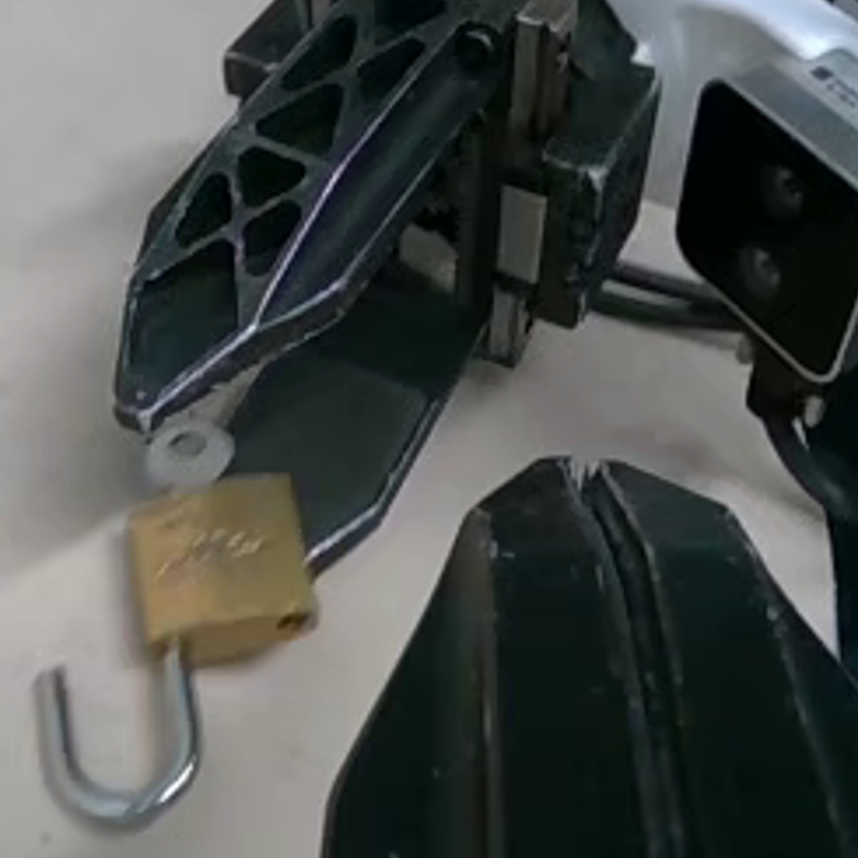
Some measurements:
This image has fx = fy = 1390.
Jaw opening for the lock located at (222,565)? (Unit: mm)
25
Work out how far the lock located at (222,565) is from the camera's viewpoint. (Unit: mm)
201
